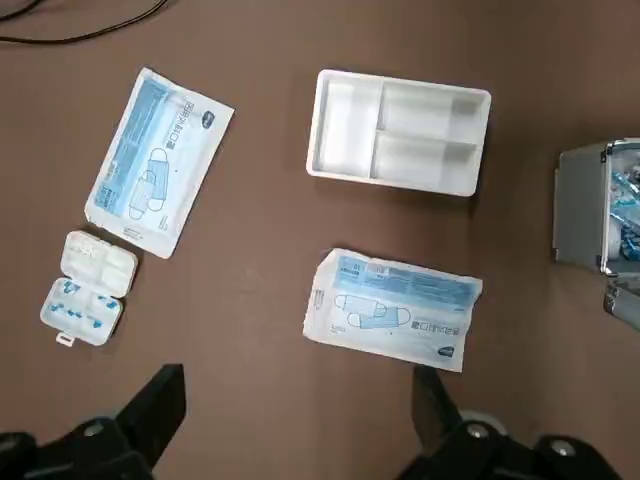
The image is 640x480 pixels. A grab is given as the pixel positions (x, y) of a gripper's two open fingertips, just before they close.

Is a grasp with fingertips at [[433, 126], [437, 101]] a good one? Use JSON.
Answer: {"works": false, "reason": "misses"}

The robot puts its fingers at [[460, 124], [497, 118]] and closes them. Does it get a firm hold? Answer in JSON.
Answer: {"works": true}

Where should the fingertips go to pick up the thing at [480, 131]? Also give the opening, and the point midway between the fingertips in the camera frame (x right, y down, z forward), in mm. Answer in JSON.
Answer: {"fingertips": [[400, 100], [404, 77]], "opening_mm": 32, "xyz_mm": [114, -221, 546]}

